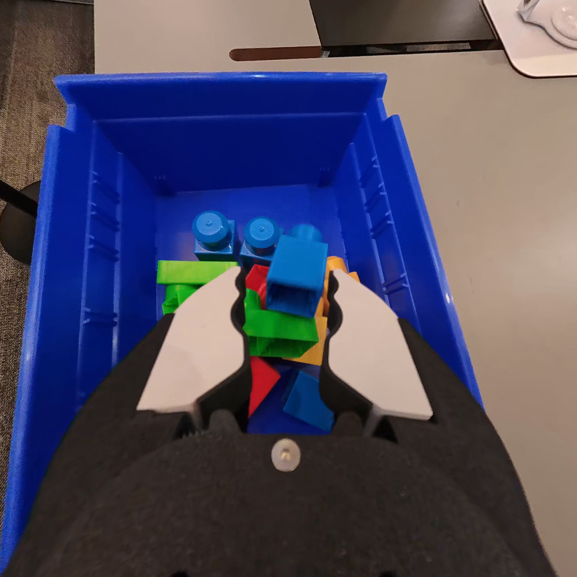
Answer this for the image: the spot at 571,163 closer to the camera than the spot at 213,300?
Nope
I want to know how far the spot at 415,97 is from the camera. Measure in mm.
Approximately 304 mm
Is the distance from the camera to the spot at 58,144 greater than the distance to the spot at 18,265?
Nope
